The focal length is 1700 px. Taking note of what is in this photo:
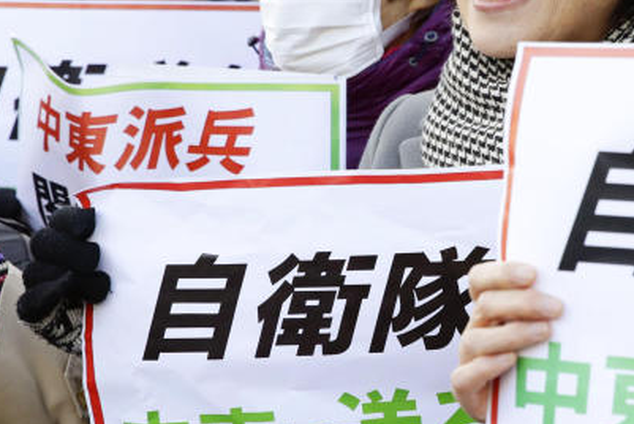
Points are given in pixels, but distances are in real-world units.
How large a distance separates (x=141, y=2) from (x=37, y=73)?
0.72 metres

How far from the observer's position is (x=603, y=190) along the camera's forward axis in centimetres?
220

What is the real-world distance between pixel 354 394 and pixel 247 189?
386mm

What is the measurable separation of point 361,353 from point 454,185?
0.32 meters

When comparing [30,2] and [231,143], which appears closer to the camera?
[231,143]

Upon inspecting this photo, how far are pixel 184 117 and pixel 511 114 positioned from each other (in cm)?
140

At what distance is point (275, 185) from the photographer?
2848 millimetres

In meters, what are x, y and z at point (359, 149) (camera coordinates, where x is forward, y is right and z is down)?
(3.72, 0.09, -0.14)

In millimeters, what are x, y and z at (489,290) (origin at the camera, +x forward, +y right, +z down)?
(2257, 230, 105)

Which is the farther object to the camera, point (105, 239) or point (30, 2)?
point (30, 2)

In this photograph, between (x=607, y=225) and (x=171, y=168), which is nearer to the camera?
(x=607, y=225)

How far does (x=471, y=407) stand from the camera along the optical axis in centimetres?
231

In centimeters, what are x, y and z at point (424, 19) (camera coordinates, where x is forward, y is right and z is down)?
(391, 25, -44)

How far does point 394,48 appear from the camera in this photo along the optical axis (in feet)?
12.7

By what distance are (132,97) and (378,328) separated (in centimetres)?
100

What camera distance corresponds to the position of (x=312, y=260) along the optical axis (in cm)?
282

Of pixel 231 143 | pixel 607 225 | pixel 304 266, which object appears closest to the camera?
pixel 607 225

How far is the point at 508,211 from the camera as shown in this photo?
225cm

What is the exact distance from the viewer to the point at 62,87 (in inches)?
143

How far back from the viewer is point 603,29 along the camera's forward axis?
3.03 meters

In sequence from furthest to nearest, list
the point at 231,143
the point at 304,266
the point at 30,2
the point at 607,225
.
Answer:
the point at 30,2 > the point at 231,143 > the point at 304,266 > the point at 607,225

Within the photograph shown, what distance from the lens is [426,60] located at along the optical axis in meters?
3.74

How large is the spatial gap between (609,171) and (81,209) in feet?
3.34
